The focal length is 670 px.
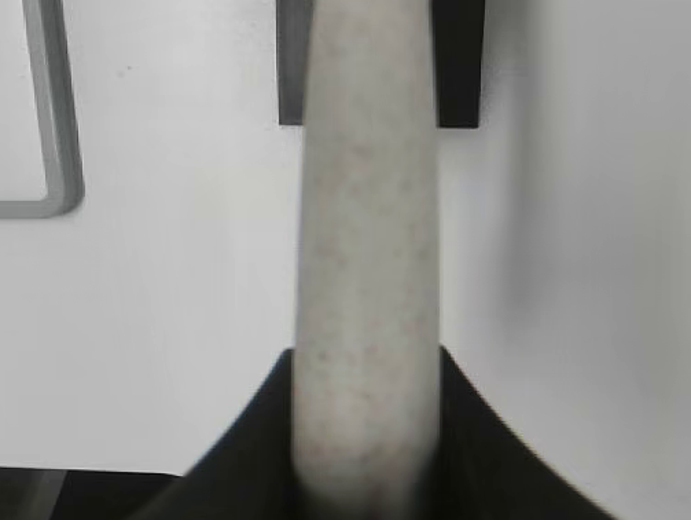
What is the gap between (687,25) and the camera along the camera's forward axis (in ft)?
0.81

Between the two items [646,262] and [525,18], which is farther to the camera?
[646,262]

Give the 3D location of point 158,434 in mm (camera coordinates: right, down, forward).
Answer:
(-86, 80, 315)

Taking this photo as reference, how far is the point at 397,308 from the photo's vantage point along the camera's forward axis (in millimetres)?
87

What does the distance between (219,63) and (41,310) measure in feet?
0.44

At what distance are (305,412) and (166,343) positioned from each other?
22.5 cm

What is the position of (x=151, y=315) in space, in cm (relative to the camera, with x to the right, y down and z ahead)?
(-8.4, 2.4, 29.9)

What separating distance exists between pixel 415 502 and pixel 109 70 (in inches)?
9.25

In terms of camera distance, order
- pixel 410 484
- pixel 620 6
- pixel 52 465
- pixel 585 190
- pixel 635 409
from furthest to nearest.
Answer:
1. pixel 52 465
2. pixel 635 409
3. pixel 585 190
4. pixel 620 6
5. pixel 410 484

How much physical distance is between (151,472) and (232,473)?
10.39 inches

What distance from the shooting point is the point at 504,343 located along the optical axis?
0.951 feet

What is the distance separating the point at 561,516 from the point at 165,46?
0.24 metres

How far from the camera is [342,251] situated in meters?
0.09

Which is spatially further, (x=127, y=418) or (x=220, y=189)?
(x=127, y=418)

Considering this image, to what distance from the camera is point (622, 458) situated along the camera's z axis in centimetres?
30.1

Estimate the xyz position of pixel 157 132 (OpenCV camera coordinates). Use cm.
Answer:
(-7.6, -5.1, 27.6)

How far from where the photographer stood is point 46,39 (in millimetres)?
264

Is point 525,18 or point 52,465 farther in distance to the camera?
point 52,465

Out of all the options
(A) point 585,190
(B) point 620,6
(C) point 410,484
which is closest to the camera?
(C) point 410,484

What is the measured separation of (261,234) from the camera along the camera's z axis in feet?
0.94

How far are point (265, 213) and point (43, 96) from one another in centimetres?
9.6

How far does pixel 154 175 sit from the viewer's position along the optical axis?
28.1cm

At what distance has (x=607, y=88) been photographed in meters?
0.26
